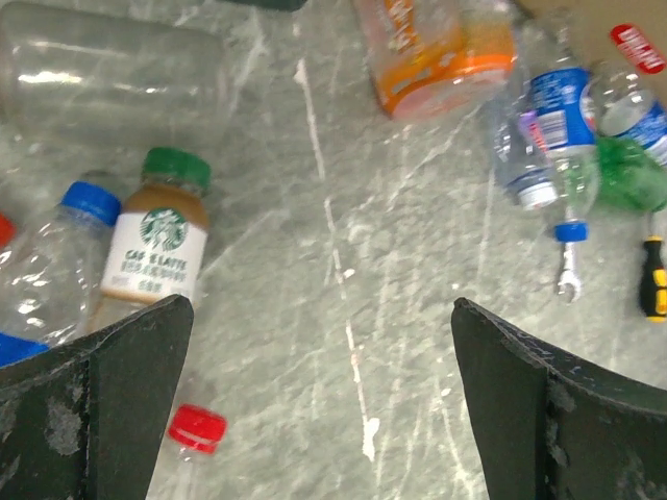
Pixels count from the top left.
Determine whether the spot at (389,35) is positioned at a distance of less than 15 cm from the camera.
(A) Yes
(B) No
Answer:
(B) No
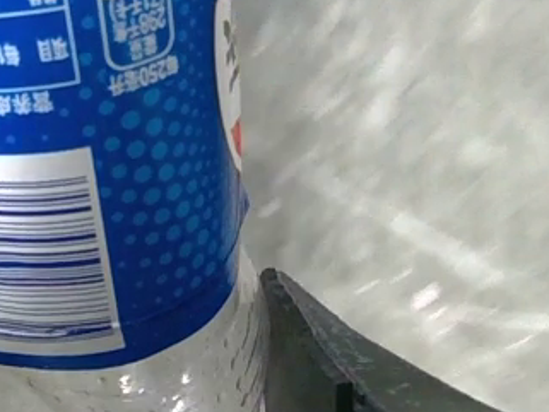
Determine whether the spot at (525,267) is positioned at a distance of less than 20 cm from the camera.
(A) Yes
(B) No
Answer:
(B) No
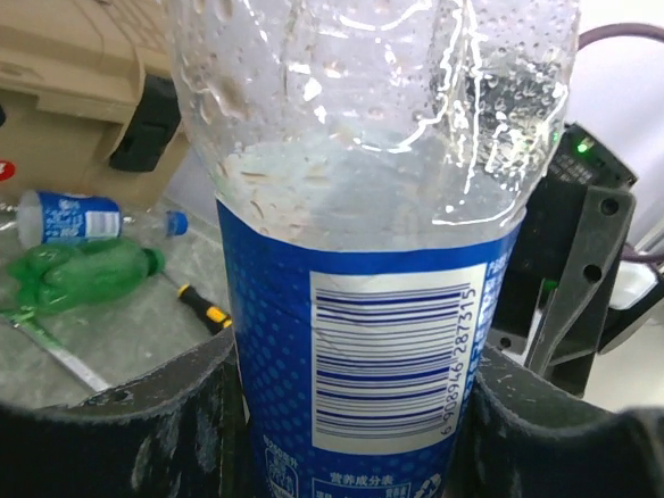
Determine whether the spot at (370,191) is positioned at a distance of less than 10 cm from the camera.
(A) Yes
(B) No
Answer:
(A) Yes
